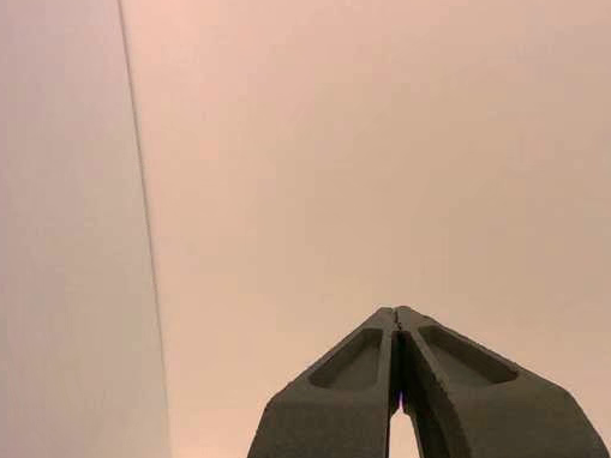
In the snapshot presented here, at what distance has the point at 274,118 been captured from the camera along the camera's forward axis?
22.92 inches

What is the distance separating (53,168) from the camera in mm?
486

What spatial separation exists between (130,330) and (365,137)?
0.342 metres

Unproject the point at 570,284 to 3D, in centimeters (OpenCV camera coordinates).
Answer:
(31.1, 6.6, 57.7)

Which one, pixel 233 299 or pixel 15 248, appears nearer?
pixel 15 248

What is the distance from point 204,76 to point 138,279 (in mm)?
244

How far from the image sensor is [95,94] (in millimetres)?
543

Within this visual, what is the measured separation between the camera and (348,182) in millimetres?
585

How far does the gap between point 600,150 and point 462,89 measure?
16.6 centimetres

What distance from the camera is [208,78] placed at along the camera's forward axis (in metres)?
0.584

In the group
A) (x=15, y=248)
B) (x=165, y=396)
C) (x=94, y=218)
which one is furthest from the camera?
(x=165, y=396)

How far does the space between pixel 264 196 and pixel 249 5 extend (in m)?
0.205

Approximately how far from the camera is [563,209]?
55.6 cm

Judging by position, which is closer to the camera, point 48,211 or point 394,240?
point 48,211

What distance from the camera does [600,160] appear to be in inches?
21.14

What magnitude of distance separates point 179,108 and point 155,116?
3.0cm

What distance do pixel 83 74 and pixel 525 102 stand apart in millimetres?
448

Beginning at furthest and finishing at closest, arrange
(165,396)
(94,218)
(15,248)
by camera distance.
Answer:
(165,396) > (94,218) > (15,248)

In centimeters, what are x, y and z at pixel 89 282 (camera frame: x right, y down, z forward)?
(-21.1, 5.3, 53.6)

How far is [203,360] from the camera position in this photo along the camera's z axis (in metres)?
0.670

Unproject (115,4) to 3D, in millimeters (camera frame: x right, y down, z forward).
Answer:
(-199, -239, 576)

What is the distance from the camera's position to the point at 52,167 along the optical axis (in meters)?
0.486
